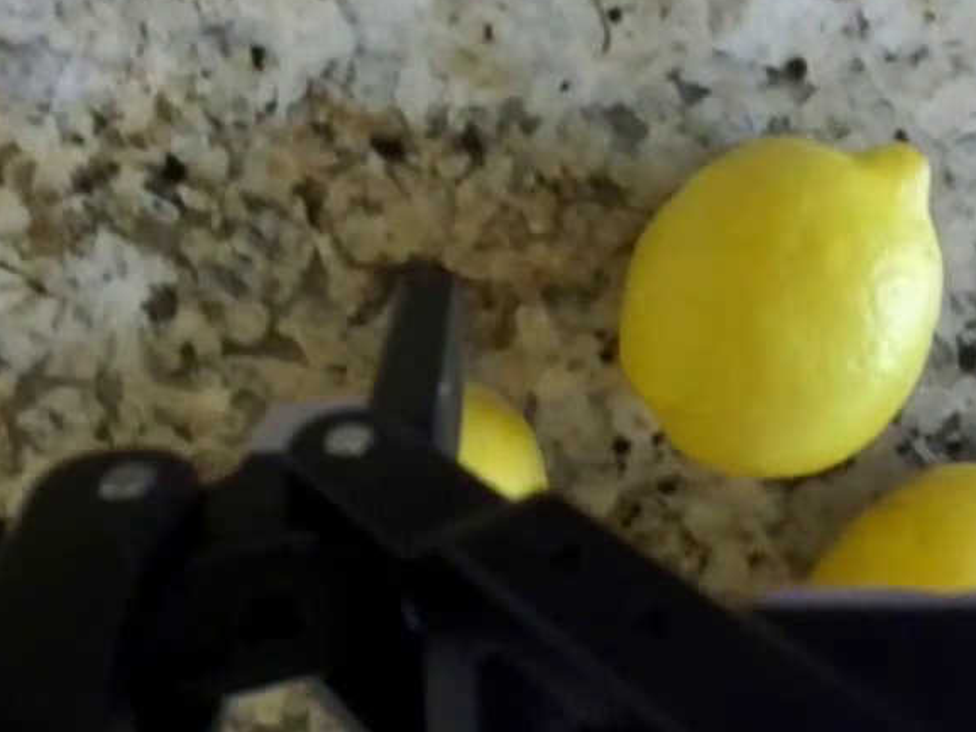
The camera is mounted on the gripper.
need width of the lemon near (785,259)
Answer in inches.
approx. 2.3 inches
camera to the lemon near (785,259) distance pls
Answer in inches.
approx. 8.7 inches
